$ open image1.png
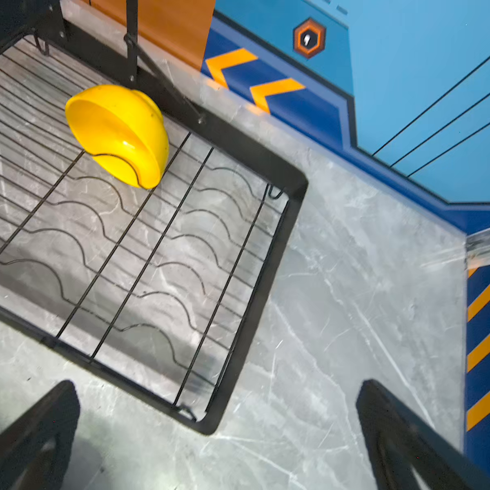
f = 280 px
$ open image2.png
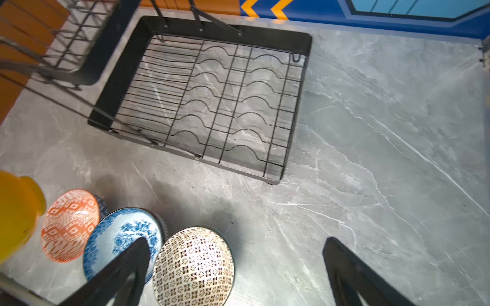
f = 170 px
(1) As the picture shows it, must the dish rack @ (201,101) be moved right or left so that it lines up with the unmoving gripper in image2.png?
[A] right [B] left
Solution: A
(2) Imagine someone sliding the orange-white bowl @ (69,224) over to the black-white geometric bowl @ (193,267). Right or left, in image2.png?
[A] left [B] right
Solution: B
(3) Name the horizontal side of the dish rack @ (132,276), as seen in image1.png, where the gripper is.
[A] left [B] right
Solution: B
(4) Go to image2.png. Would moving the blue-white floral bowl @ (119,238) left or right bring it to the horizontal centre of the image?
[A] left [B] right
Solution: B
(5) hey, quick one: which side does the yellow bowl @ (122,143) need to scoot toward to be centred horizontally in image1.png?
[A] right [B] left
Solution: A
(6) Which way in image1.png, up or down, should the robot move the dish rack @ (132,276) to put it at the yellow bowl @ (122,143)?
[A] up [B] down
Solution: A
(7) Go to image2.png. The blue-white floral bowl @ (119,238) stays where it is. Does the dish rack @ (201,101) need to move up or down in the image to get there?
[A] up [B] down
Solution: B
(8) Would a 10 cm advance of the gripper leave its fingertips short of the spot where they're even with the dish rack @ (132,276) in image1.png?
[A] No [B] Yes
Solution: B
